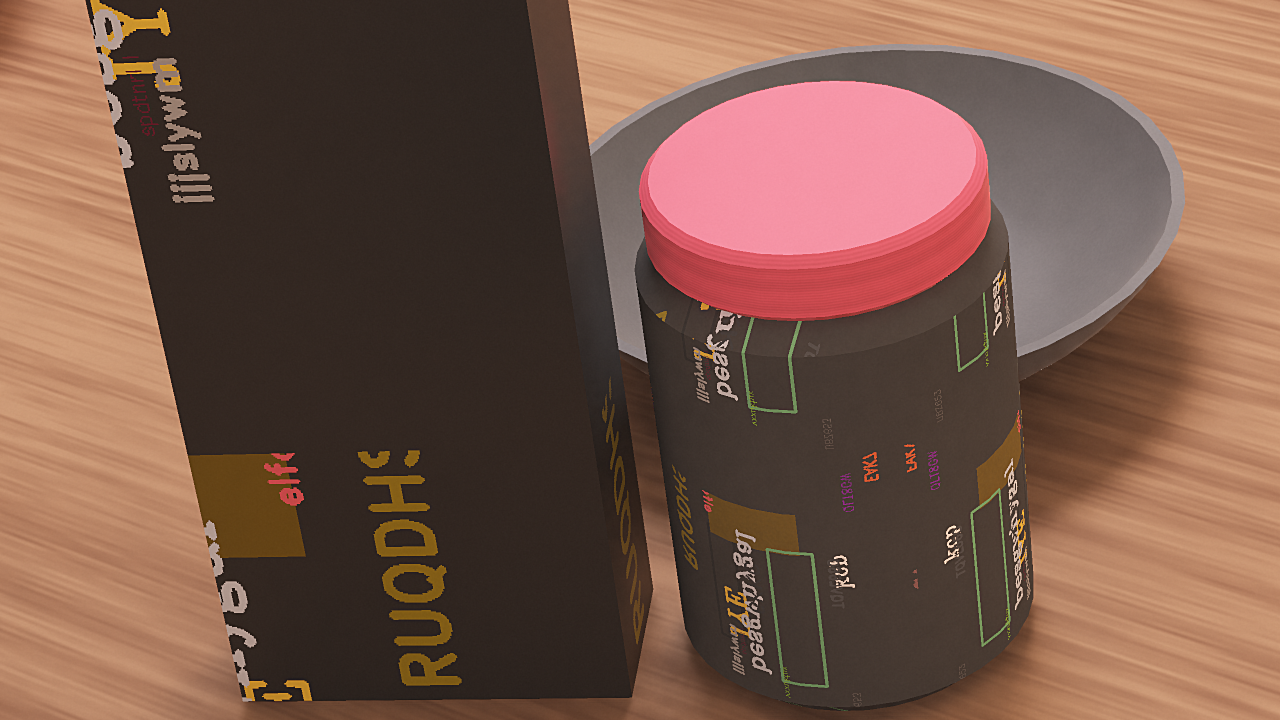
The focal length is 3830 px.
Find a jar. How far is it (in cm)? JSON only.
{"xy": [836, 393], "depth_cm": 73.0}
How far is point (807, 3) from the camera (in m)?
1.029
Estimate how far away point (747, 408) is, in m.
0.737
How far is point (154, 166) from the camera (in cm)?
73.1
